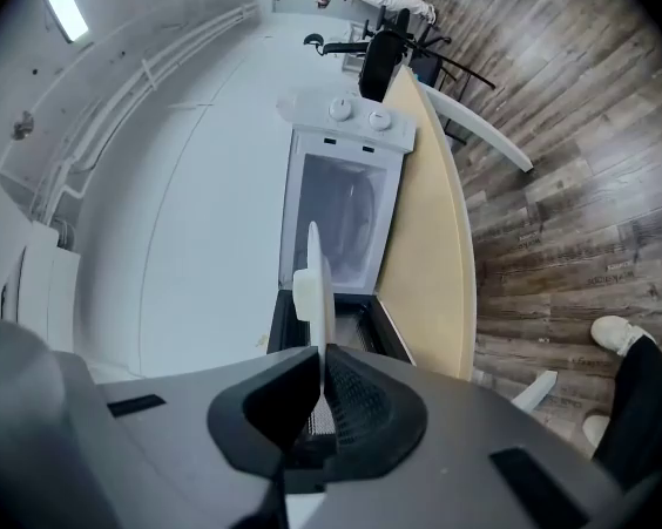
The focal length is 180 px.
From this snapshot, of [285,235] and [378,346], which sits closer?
[378,346]

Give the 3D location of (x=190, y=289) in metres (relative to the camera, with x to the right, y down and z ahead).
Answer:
(-0.926, 0.171, 0.981)

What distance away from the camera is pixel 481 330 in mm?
745

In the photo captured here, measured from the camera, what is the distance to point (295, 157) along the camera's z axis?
0.30 m

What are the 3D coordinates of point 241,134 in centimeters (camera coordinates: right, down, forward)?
(-77.7, -113.7, 122.3)

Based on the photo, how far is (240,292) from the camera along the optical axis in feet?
3.44

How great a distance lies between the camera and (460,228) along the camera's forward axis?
8.73 inches

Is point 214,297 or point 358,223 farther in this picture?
point 214,297

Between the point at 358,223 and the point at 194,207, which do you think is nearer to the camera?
the point at 358,223

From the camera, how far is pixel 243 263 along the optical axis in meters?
1.08

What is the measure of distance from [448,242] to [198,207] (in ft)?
4.79

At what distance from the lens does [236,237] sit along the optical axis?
109.5 cm

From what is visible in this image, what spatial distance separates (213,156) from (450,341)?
1.77m

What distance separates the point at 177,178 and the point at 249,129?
74.8 cm

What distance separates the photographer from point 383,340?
30.0cm

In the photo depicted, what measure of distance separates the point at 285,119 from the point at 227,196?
2.972 ft

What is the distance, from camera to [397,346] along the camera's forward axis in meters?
0.29
